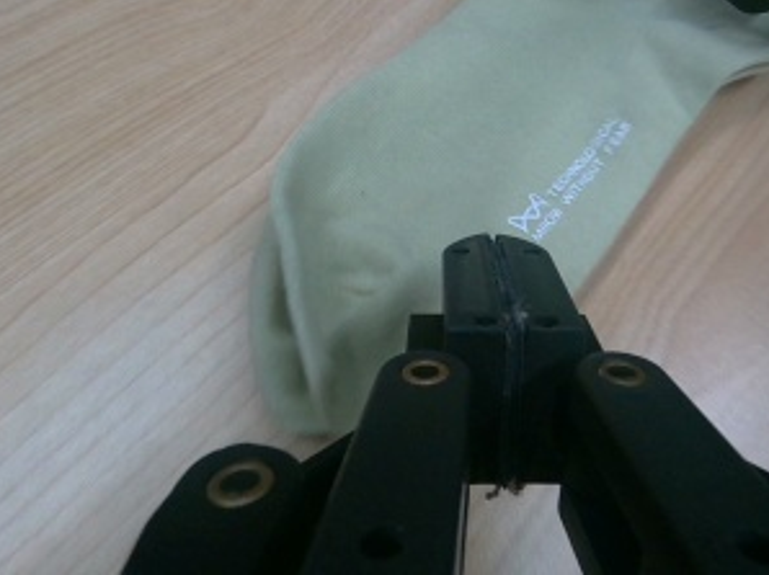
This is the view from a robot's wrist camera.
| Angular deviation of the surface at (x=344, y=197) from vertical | 88 deg |
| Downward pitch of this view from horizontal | 70 deg |
